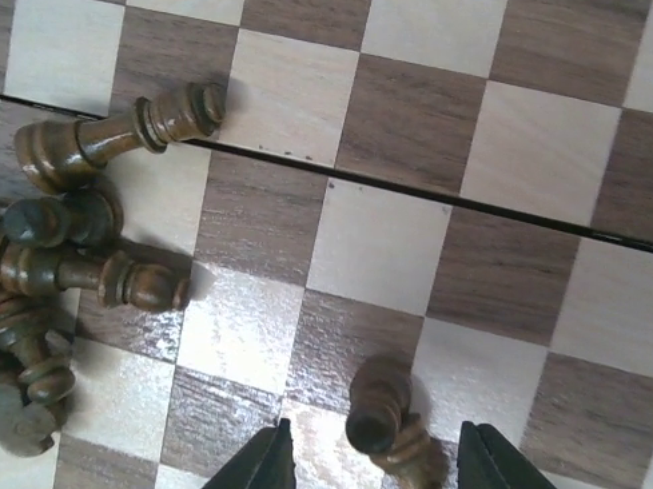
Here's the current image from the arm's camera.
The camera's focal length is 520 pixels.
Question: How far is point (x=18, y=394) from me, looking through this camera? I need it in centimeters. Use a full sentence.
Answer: Point (x=18, y=394) appears at a camera distance of 13.9 centimeters.

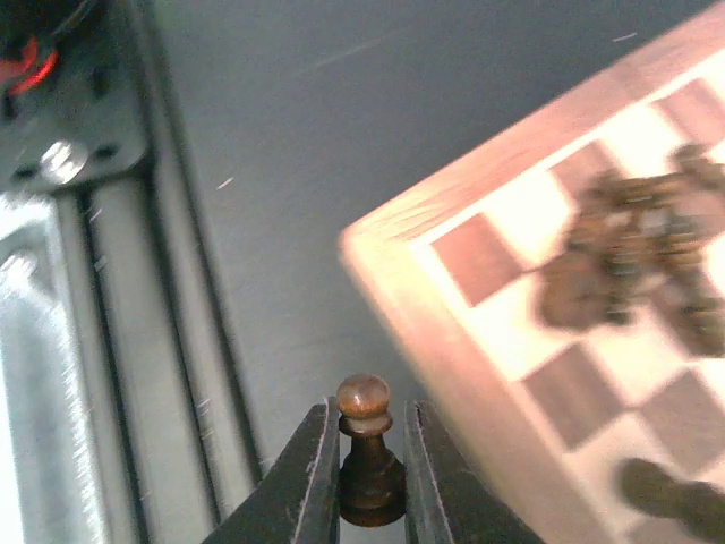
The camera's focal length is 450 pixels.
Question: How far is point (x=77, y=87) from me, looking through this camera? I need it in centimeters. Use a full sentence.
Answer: Point (x=77, y=87) appears at a camera distance of 20.1 centimeters.

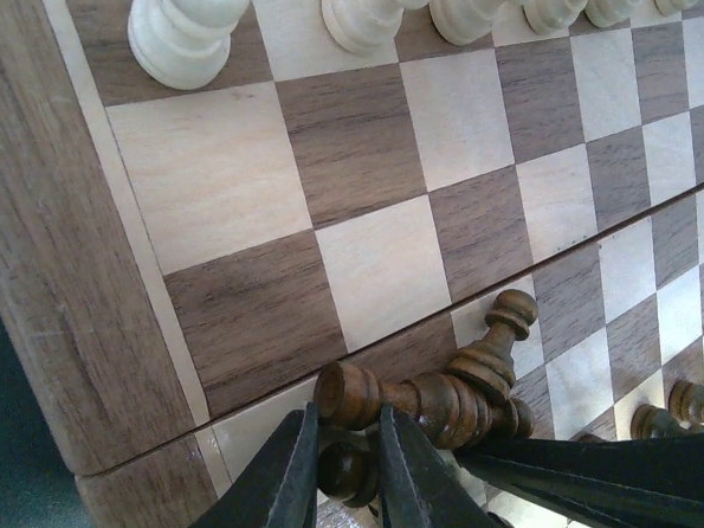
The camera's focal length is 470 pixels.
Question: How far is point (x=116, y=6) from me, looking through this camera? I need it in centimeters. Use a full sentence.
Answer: Point (x=116, y=6) appears at a camera distance of 7.5 centimeters.

